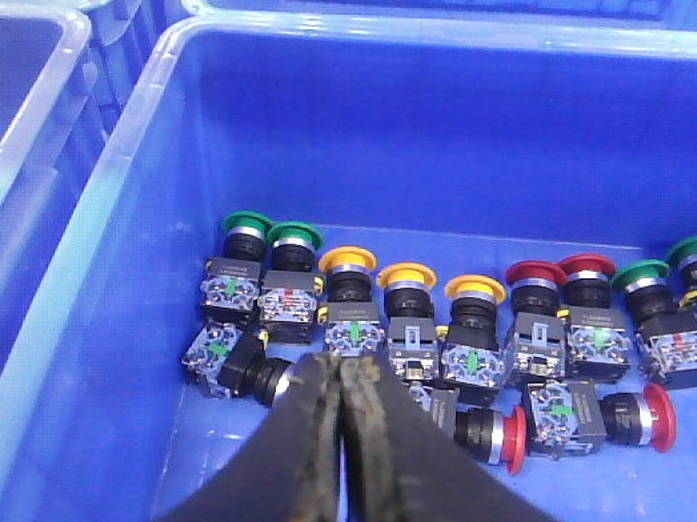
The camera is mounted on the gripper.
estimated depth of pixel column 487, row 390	38 centimeters
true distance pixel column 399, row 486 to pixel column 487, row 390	32 centimeters
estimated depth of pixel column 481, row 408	37 centimeters
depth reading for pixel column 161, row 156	33 centimeters
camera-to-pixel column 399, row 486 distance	7 centimeters
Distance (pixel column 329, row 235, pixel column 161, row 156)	17 centimeters
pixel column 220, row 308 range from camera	40 centimeters
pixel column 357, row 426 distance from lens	10 centimeters
